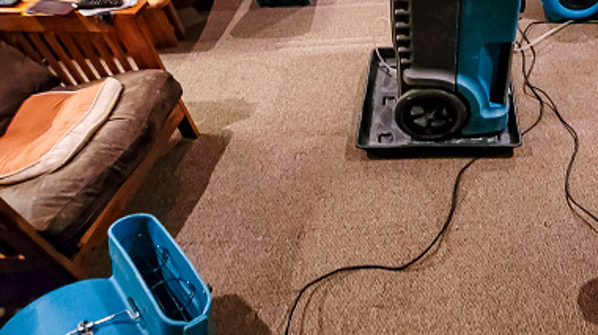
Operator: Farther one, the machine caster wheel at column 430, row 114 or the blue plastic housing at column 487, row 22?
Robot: The machine caster wheel
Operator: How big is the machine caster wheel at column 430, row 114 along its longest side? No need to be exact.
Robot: 0.3 m
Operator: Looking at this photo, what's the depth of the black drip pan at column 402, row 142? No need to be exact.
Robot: 2.2 m
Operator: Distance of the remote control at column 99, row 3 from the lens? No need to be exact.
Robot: 2.0 m
